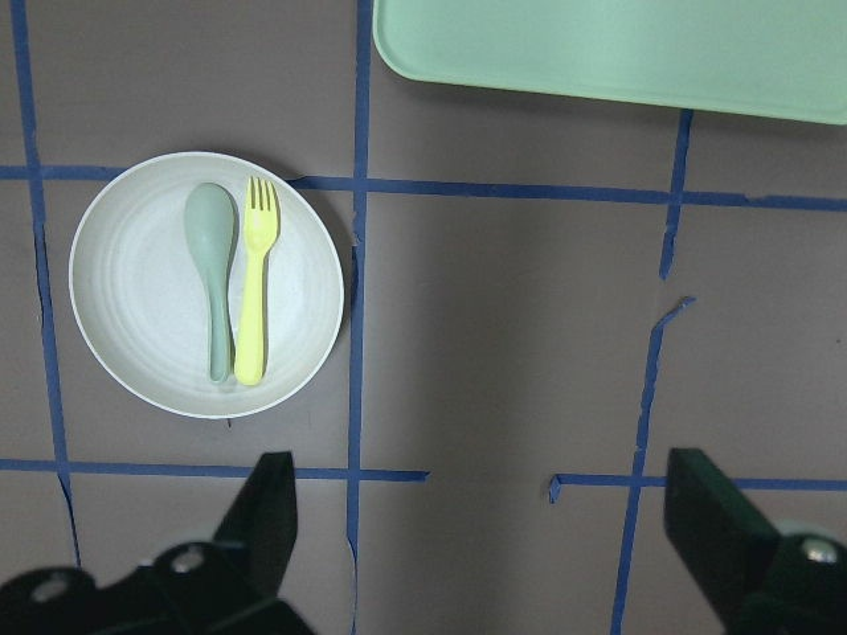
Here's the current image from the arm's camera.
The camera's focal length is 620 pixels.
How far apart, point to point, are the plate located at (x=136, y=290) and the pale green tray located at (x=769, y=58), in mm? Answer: It's about 494mm.
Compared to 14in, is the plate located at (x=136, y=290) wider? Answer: No.
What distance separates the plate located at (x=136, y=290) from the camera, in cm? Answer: I'd say 46.8cm.
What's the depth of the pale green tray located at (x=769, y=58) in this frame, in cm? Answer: Close to 44.1cm.
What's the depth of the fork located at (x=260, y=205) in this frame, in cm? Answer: 44.5cm from the camera.
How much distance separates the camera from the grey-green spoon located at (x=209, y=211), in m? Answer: About 0.444m from the camera.
